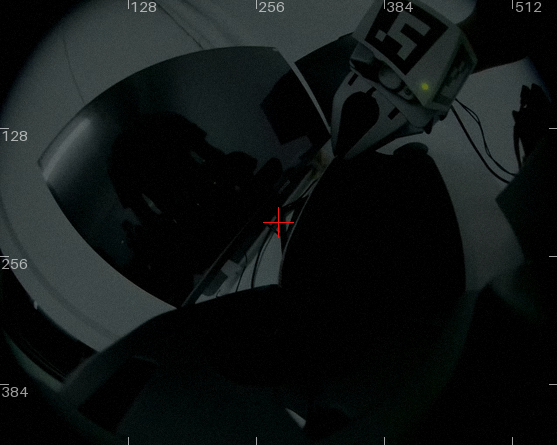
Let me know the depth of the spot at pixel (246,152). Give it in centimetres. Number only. 22.2
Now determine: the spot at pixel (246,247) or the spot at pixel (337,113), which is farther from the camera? spot at pixel (246,247)
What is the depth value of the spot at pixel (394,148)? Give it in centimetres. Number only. 31.8
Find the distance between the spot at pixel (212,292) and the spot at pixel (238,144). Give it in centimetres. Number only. 35.4
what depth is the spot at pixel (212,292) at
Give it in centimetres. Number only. 29.8
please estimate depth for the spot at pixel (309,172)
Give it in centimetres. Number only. 49.2
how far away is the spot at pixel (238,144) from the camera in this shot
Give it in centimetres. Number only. 21.0
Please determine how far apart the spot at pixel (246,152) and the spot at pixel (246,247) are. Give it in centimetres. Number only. 24.5
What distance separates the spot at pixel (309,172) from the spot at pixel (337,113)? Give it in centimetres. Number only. 36.2
